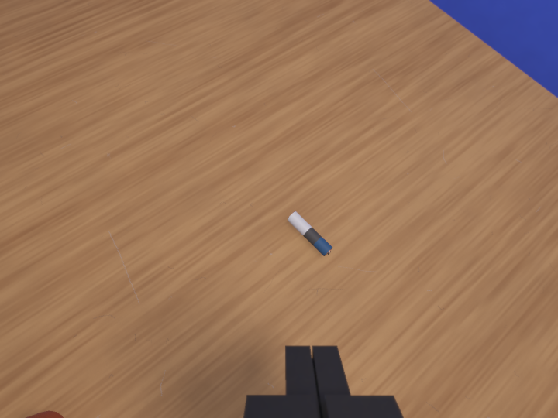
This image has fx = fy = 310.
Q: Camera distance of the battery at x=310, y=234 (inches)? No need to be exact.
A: 10 inches
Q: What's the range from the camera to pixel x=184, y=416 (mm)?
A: 214 millimetres
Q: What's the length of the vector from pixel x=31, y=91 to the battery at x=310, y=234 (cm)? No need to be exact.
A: 31 centimetres
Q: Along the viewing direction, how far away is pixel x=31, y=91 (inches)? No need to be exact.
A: 12 inches
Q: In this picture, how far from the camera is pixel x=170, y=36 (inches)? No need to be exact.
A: 14 inches
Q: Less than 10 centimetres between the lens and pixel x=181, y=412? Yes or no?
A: no
